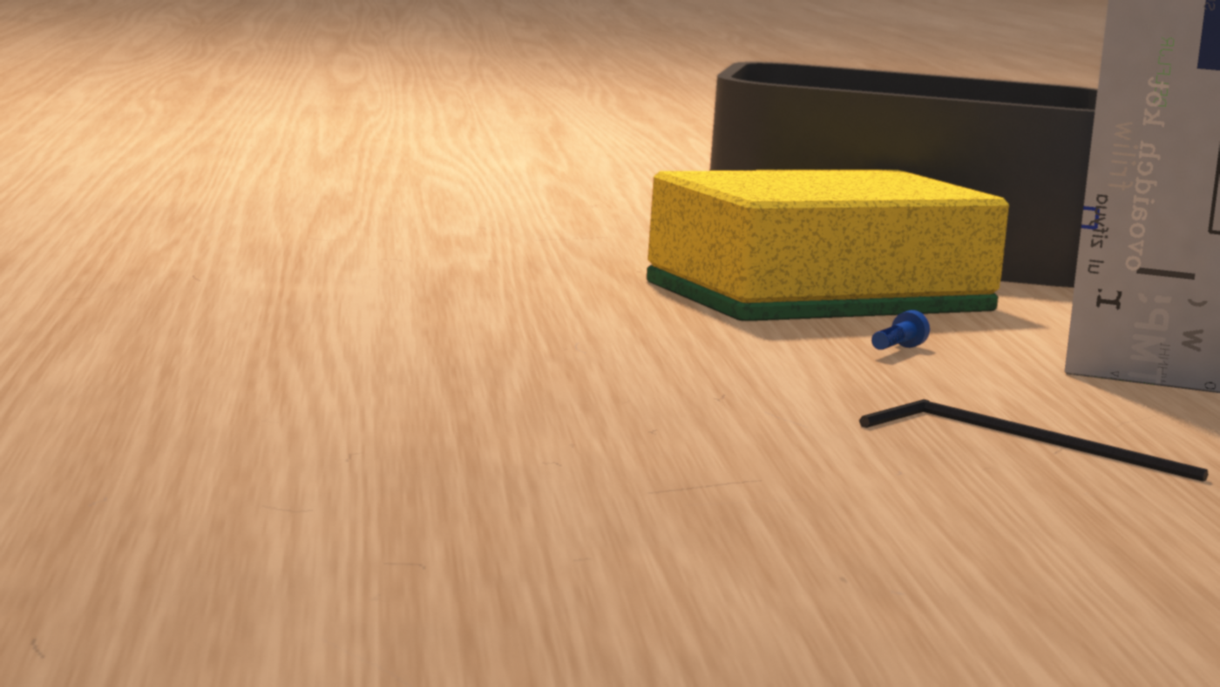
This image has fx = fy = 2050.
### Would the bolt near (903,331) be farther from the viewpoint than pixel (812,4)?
No

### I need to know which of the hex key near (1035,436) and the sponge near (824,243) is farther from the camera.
The sponge, it's more distant.

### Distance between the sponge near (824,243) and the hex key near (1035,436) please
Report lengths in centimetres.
About 15 centimetres apart.

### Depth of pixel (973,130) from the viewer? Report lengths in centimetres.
It's about 76 centimetres away.

